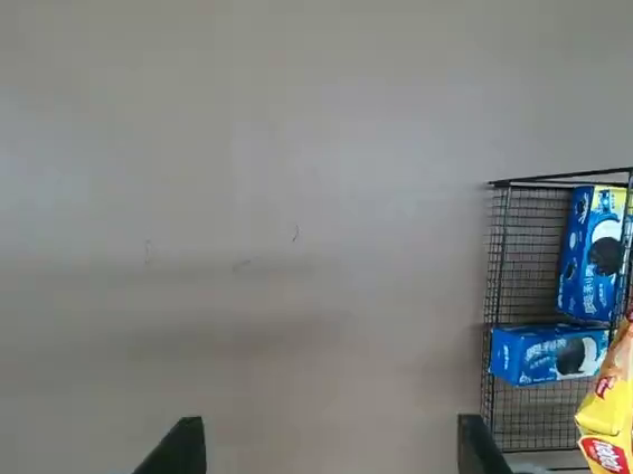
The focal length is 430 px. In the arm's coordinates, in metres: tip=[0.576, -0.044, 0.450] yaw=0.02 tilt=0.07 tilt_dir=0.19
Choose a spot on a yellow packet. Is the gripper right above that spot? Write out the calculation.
Yellow packet: pixel (620, 415)
Going straight down, the gripper lands at: (331, 273)
Offset right in the image ≈ 0.232 m
Offset up in the image ≈ -0.089 m
Image right, in the arm's axes = (cos(yaw), sin(yaw)) = (cos(0.02), sin(0.02)) = (1.000, 0.020)
Image up, in the arm's axes = (-sin(yaw), cos(yaw)) = (-0.020, 1.000)
Move = offset right * image right + offset up * image up = 0.232 * (1.000, 0.020) + (-0.089) * (-0.020, 1.000) = (0.234, -0.084) m
New position = tip + move = (0.576, -0.044) + (0.234, -0.084) = (0.810, -0.128) m
Distance to move = sqrt(0.234^2 + (-0.084)^2) = 0.249 m
Lined up (within 0.02 m)? 0.249 >= 0.02, so no
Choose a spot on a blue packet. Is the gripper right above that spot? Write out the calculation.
Blue packet: pixel (530, 353)
Going straight down, the gripper lands at: (331, 273)
Offset right in the image ≈ 0.233 m
Offset up in the image ≈ -0.087 m
Image right, in the arm's axes = (cos(yaw), sin(yaw)) = (cos(0.02), sin(0.02)) = (1.000, 0.020)
Image up, in the arm's axes = (-sin(yaw), cos(yaw)) = (-0.020, 1.000)
Move = offset right * image right + offset up * image up = 0.233 * (1.000, 0.020) + (-0.087) * (-0.020, 1.000) = (0.235, -0.082) m
New position = tip + move = (0.576, -0.044) + (0.235, -0.082) = (0.811, -0.126) m
Distance to move = sqrt(0.235^2 + (-0.082)^2) = 0.249 m
Lined up (within 0.02 m)? 0.249 >= 0.02, so no
